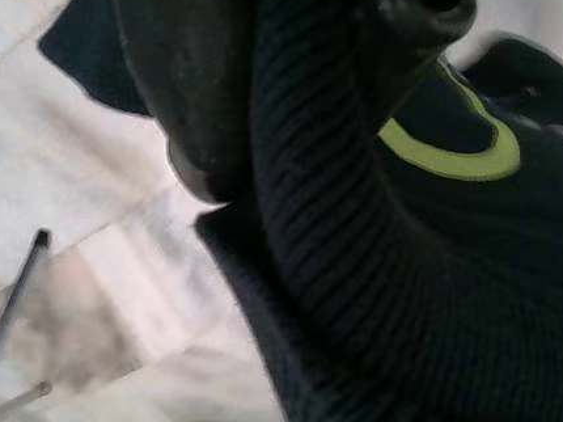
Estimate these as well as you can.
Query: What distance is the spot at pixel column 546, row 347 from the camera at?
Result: 0.075 m.
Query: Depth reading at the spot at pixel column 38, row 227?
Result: 0.974 m.
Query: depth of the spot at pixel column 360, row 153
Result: 0.062 m.
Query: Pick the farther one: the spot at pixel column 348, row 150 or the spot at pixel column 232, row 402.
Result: The spot at pixel column 232, row 402.
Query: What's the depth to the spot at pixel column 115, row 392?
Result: 1.177 m.
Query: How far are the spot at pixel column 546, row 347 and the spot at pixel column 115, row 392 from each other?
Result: 1.250 m.
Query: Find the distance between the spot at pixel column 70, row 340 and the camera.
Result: 1.114 m.
